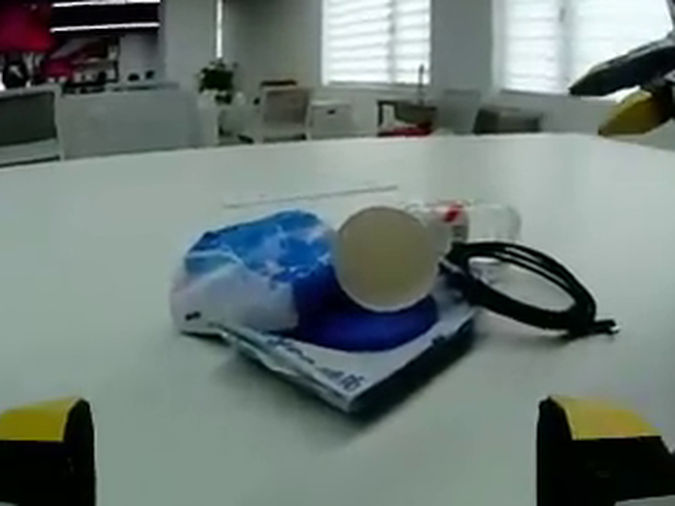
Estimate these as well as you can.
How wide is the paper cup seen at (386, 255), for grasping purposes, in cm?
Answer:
~7.3 centimetres
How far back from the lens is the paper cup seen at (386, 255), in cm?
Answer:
~30.7 centimetres
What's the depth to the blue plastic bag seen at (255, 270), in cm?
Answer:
~28.1 centimetres
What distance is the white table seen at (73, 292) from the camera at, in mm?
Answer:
~358 millimetres
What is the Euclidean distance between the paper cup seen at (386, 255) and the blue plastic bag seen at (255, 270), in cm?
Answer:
~8.8 centimetres
